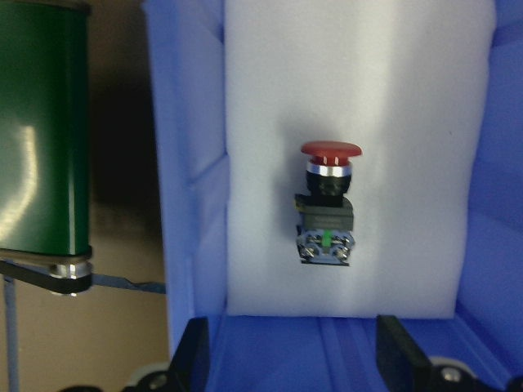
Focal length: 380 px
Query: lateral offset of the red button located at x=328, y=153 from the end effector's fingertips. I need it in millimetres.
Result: right 27 millimetres
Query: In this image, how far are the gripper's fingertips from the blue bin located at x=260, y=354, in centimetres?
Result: about 10.9 centimetres
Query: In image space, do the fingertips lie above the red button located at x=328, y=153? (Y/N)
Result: N
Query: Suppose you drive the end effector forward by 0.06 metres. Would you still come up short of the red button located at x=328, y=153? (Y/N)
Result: Y
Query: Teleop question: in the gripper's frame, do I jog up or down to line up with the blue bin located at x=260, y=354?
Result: down
